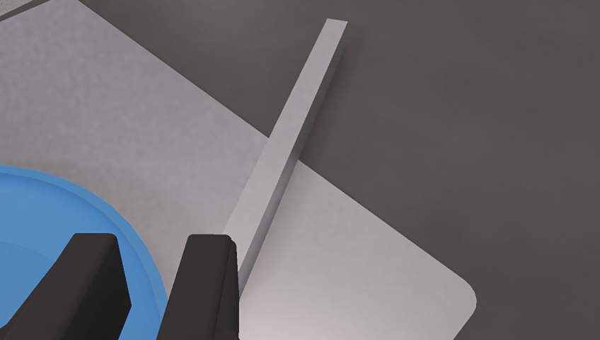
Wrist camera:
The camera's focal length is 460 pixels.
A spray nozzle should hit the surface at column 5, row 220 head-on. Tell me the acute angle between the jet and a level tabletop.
around 68 deg
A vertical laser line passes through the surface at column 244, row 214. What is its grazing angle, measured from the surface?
around 90 deg
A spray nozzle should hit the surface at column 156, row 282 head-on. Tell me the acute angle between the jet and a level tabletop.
around 90 deg
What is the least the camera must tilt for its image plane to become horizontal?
around 40 deg
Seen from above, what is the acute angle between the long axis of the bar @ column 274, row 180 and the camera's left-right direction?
around 72 deg
